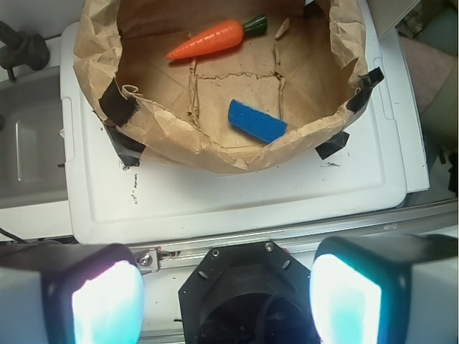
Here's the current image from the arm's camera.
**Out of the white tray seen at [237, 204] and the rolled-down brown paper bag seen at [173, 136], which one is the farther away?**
the white tray

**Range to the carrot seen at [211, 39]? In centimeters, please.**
27.5 cm

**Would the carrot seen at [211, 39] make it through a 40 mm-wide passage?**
yes

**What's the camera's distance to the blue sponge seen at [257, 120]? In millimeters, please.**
269 mm

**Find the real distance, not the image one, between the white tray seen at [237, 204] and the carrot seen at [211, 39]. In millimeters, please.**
198 mm

